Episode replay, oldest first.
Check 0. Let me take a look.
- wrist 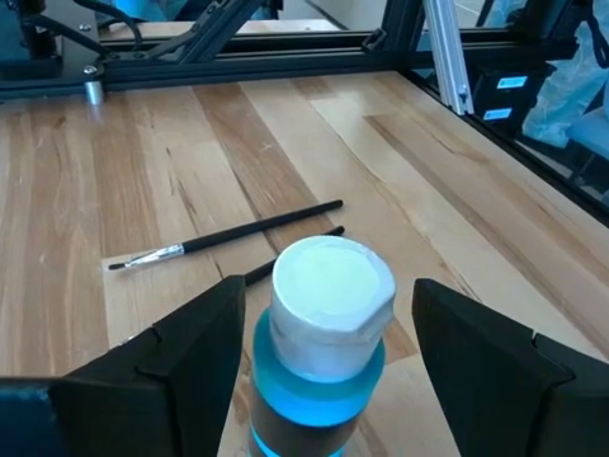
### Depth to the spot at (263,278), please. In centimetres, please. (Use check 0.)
21.5

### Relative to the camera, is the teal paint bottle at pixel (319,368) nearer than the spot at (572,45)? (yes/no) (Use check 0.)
Yes

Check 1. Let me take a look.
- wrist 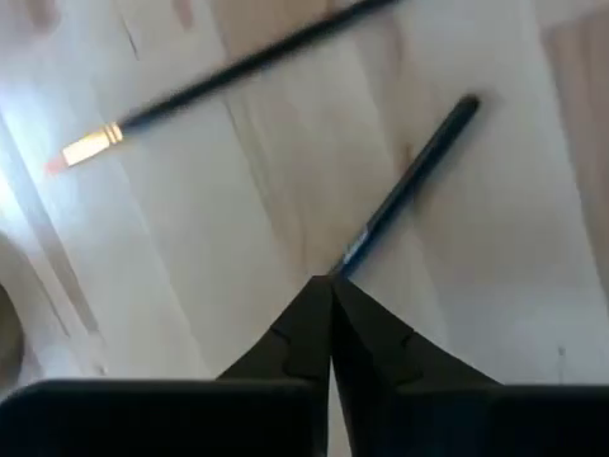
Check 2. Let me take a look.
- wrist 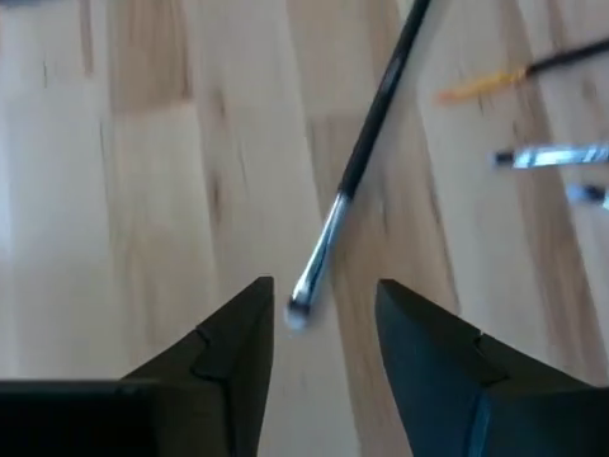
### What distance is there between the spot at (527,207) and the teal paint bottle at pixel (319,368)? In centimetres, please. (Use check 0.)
25.8

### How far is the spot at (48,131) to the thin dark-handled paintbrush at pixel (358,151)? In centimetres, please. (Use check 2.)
13.5

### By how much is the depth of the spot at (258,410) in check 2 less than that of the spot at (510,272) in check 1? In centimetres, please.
4.3

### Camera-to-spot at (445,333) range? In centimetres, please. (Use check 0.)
8.7

